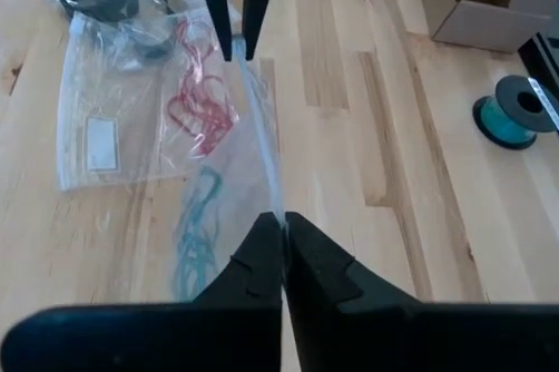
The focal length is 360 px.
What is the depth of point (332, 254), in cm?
7.9
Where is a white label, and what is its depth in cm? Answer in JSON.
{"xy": [100, 154], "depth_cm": 29.1}
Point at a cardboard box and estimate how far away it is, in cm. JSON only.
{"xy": [489, 9], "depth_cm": 37.7}
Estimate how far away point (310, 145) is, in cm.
32.7
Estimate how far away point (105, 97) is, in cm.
31.5
